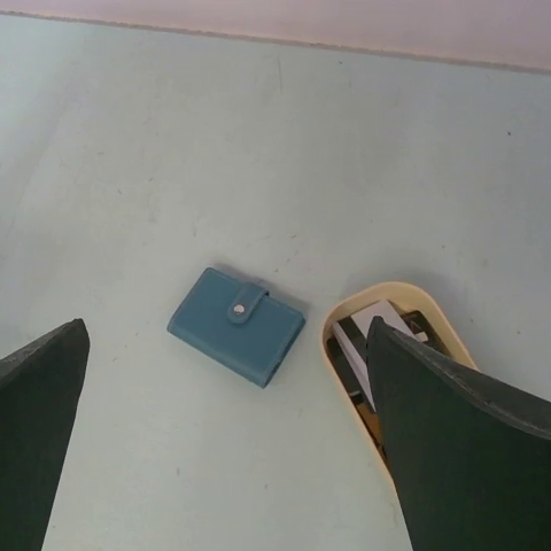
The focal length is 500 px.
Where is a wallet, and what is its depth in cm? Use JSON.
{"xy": [231, 321], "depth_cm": 44.2}
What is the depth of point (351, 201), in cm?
49.6
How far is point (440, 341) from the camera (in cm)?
40.9
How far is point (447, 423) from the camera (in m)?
0.094
